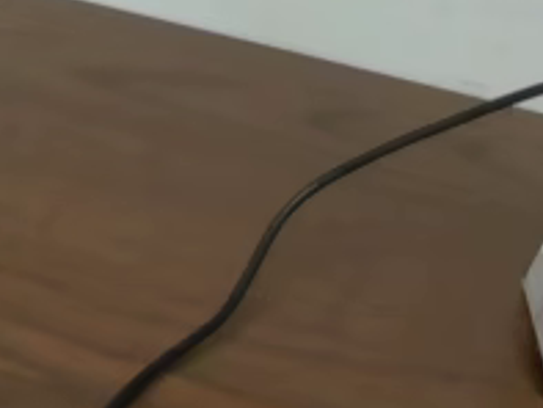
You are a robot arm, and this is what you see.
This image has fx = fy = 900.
Point (334, 106) lies at roughly 0.544 m from the camera.
The segment joining point (274, 53) and point (334, 106) has a length of 0.071 m.
The distance between the lens and point (274, 53) is 0.590 m.
Seen from the camera, point (533, 84) lies further off than point (230, 219) by about 0.196 m.
Of the two, point (469, 376) and point (390, 158), the farther is point (390, 158).
From the lens, point (288, 235) is about 0.421 m away.
